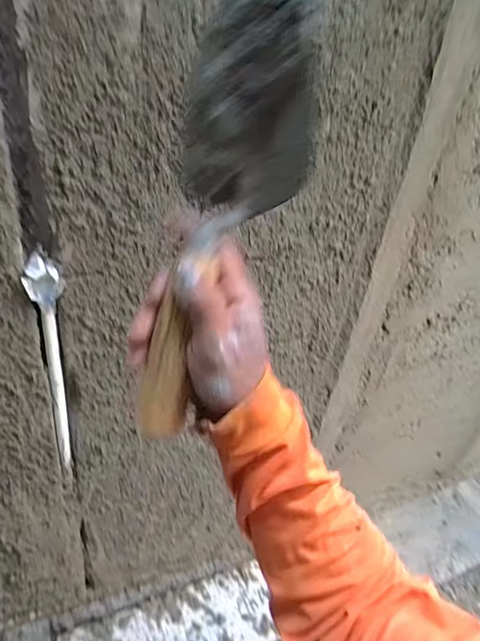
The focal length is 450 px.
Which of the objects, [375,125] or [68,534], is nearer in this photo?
[375,125]

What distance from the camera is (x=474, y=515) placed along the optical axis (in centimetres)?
181.8

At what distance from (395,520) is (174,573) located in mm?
854

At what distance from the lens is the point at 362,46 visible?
2.259 feet

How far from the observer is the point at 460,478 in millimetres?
1882

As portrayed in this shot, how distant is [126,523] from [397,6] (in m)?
1.198

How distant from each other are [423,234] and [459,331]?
1.350ft

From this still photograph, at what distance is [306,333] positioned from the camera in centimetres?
100.2

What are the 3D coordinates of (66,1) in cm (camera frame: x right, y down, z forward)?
(-20.2, -37.1, 49.9)

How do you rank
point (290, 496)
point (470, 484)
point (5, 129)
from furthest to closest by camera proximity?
point (470, 484) > point (5, 129) > point (290, 496)

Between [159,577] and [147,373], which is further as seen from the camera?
[159,577]

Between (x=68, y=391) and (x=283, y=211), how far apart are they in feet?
1.734

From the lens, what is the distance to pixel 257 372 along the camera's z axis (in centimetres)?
28.1

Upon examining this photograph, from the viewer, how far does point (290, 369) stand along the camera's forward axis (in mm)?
1045

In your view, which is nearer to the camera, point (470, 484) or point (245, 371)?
point (245, 371)

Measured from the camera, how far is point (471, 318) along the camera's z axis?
4.087 ft

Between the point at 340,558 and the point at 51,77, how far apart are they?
0.596 metres

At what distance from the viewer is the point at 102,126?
0.588 meters

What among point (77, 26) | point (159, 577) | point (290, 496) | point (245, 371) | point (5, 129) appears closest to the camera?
point (245, 371)

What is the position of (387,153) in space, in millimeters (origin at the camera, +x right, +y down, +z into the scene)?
(271, -307, 813)

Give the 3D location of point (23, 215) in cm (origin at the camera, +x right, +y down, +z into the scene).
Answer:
(-32.2, -15.6, 65.0)

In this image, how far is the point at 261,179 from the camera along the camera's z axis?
289 mm

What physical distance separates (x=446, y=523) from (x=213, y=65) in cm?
195.1
